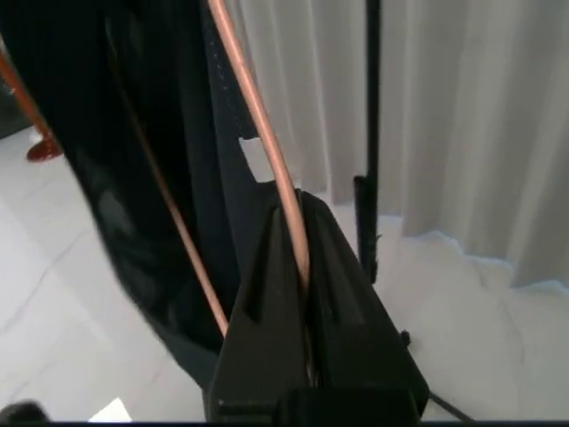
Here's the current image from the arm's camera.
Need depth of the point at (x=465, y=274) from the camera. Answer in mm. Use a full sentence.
The estimated depth of the point at (x=465, y=274) from the camera is 1410 mm.
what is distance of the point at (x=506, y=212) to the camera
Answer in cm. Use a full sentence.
The point at (x=506, y=212) sits 129.5 cm from the camera.
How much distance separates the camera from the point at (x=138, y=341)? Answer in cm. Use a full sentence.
The distance from the camera to the point at (x=138, y=341) is 137.6 cm.
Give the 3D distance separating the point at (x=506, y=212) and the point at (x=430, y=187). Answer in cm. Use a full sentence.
Taking depth into account, the point at (x=506, y=212) and the point at (x=430, y=187) are 26.5 cm apart.
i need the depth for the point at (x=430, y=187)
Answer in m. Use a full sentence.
The estimated depth of the point at (x=430, y=187) from the camera is 1.461 m.
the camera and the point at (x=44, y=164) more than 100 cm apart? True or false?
True.
